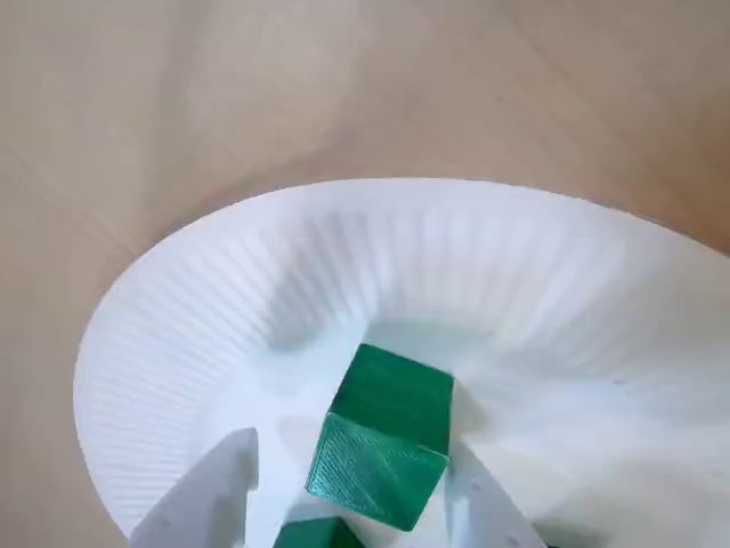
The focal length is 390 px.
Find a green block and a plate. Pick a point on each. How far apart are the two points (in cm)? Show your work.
Green block: at (381, 457), depth: about 7.8 cm
Plate: at (576, 319), depth: about 7.5 cm
Difference in the image plane: about 4.5 cm
Depth difference = 7.8 - 7.5 = 0.3 cm
Distance = sqrt(difference in the image plane^2 + depth difference^2) = sqrt(4.5^2 + 0.3^2) = 4.5 cm
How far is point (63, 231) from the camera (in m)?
0.095
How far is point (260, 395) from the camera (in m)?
0.105
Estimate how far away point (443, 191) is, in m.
0.069
